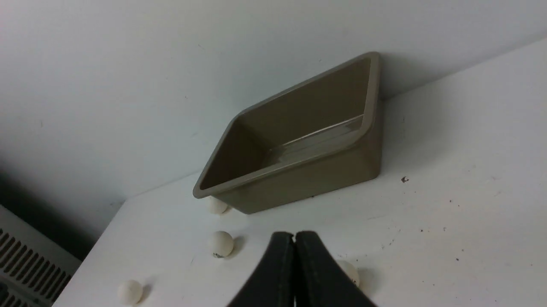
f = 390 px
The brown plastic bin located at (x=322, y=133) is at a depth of 696mm.
